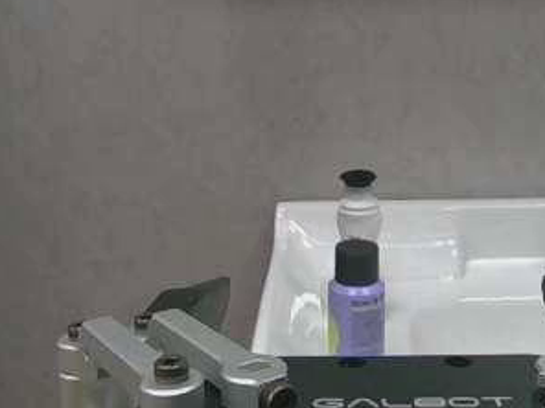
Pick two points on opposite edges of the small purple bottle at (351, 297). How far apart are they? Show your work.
Physical size ≈ 4.2 cm
Edges: (328, 297), (383, 297)
Size in pixels = 383 − 328 = 55 px
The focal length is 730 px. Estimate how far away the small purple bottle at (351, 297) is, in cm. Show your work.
Distance = focal length × physical size / size in pixels = 730 × 4.2 / 55 = 55.7 cm
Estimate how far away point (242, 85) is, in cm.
84.1
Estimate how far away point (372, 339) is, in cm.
55.9
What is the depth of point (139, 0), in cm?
82.1
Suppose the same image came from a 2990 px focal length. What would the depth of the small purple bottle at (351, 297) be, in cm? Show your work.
Distance = focal length × physical size / size in pixels = 2990 × 4.2 / 55 = 228.3 cm
